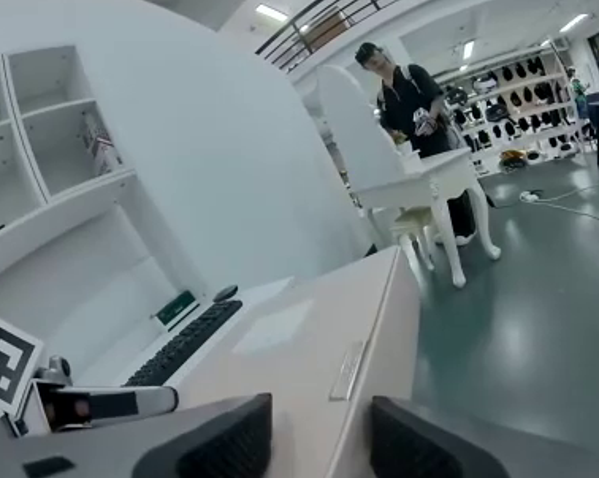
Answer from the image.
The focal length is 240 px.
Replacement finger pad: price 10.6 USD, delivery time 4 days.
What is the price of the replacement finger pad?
The replacement finger pad costs 10.6 USD.
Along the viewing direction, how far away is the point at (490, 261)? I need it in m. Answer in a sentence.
Measured from the camera, the point at (490, 261) is 1.29 m away.
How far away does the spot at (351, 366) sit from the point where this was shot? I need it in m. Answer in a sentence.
The picture puts the spot at (351, 366) at a depth of 0.11 m.
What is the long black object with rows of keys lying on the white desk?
It is a computer keyboard.
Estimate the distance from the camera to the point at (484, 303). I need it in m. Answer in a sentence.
The estimated depth of the point at (484, 303) from the camera is 1.03 m.
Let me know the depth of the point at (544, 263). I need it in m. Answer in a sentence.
The camera is separated from the point at (544, 263) by 0.99 m.
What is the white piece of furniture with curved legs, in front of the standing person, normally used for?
It is a dressing table, normally used for sitting at while grooming or putting on makeup.
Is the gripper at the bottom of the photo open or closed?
The gripper is open, with a gap between its two dark fingers.
